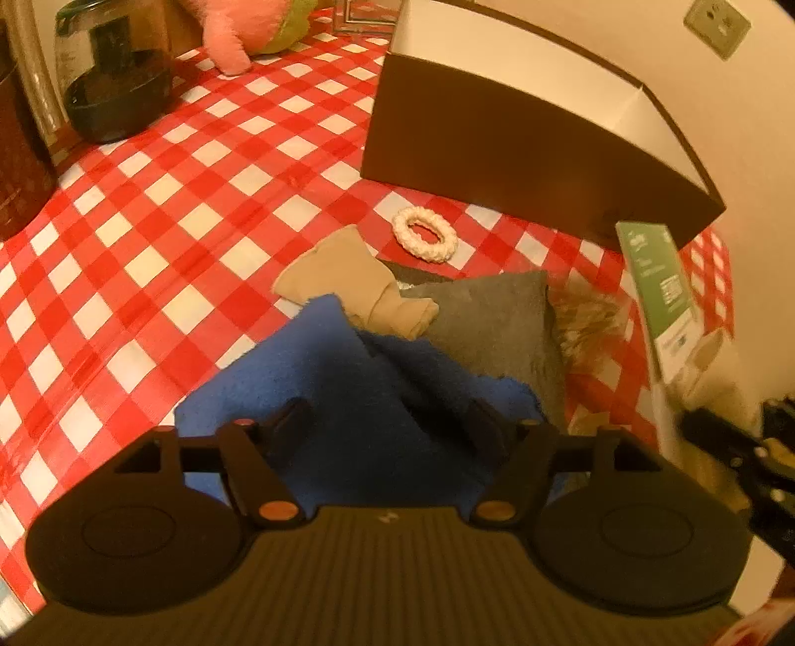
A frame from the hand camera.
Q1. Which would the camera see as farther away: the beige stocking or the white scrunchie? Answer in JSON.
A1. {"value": "white scrunchie"}

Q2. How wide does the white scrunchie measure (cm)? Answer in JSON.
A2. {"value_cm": 5.3}

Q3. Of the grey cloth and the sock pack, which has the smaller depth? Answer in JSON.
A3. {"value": "sock pack"}

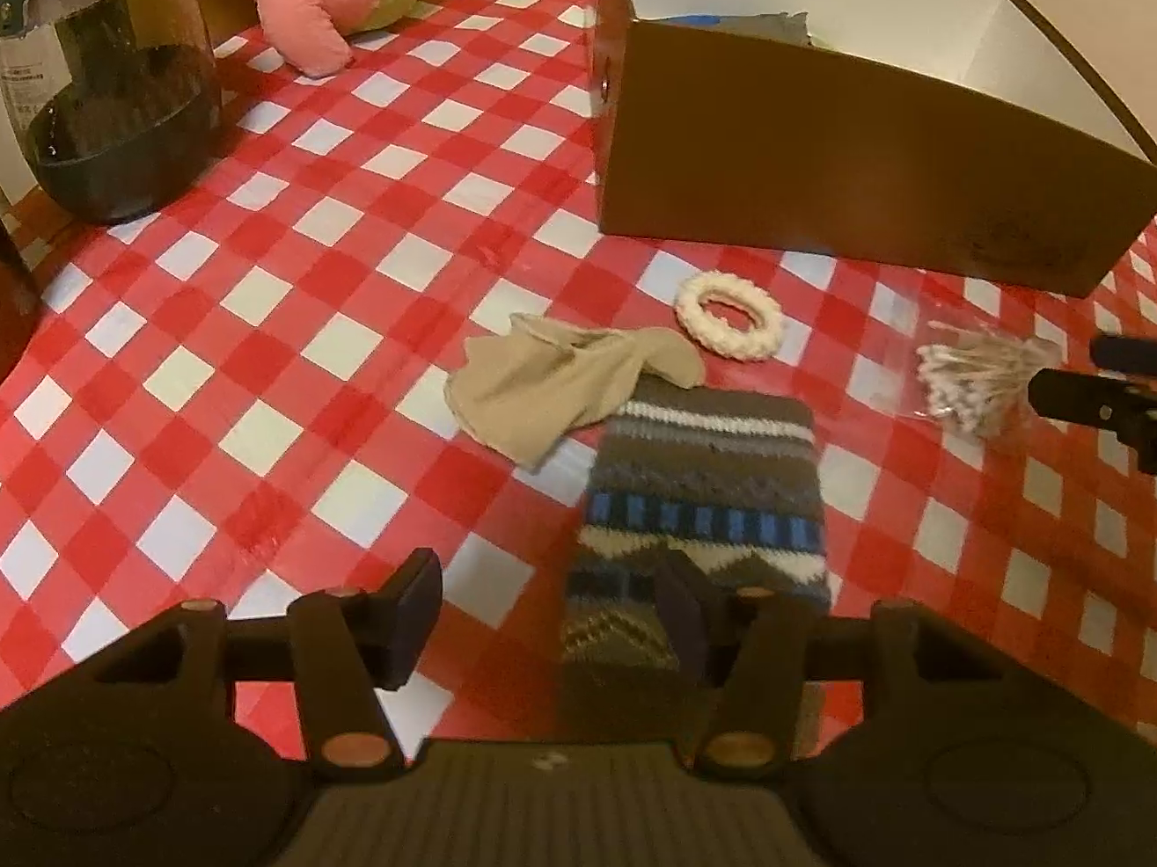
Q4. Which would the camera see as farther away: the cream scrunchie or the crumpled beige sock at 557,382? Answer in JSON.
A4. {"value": "cream scrunchie"}

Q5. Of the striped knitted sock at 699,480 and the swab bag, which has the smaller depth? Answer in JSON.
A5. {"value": "striped knitted sock"}

